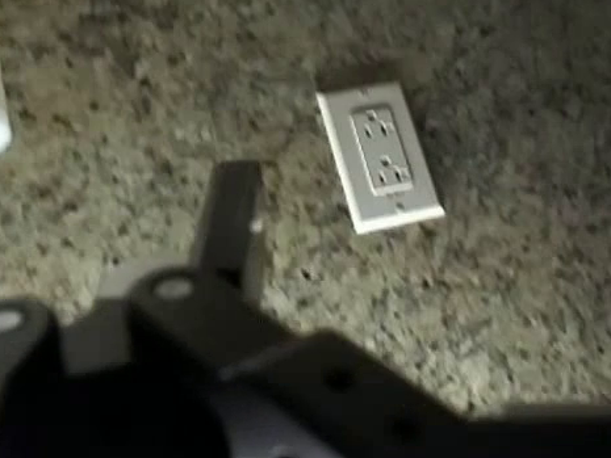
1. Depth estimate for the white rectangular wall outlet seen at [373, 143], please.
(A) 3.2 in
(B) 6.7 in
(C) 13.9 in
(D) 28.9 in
(D)
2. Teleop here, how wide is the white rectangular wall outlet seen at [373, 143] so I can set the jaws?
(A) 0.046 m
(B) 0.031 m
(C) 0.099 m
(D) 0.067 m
(D)
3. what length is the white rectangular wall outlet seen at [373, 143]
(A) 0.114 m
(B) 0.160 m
(A)
